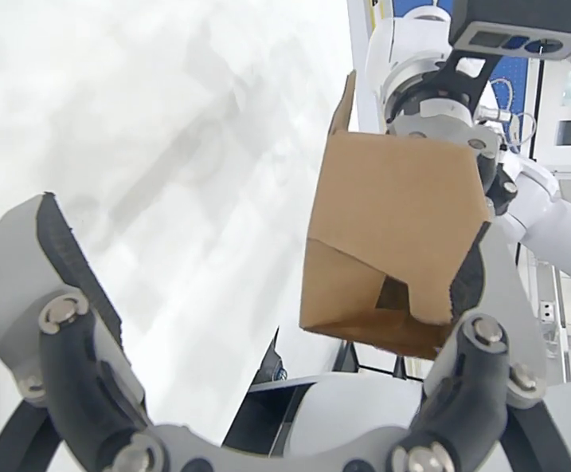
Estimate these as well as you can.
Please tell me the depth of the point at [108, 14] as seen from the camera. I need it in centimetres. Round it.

22 cm.

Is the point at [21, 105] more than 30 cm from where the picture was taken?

No.

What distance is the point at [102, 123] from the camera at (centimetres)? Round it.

23 cm.

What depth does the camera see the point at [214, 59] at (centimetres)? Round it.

32 cm.

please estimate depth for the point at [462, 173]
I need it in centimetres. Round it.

19 cm.

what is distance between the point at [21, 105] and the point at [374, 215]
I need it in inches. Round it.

7 in.

